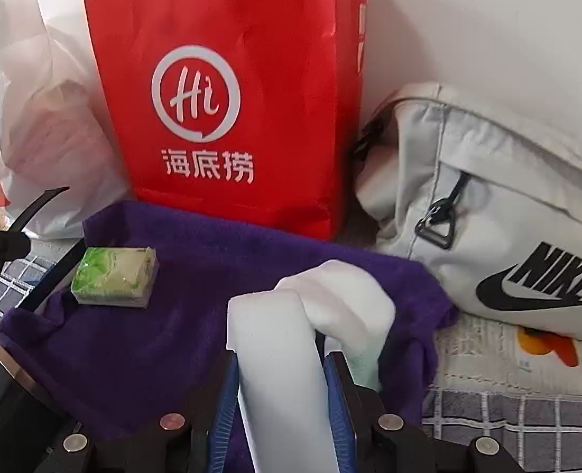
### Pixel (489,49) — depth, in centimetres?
About 24.2 centimetres

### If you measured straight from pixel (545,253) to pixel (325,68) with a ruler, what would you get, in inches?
About 8.3 inches

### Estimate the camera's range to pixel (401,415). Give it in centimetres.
About 16.3 centimetres

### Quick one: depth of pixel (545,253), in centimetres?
About 19.6 centimetres

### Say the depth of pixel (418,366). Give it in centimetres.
About 18.8 centimetres

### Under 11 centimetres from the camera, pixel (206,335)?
No

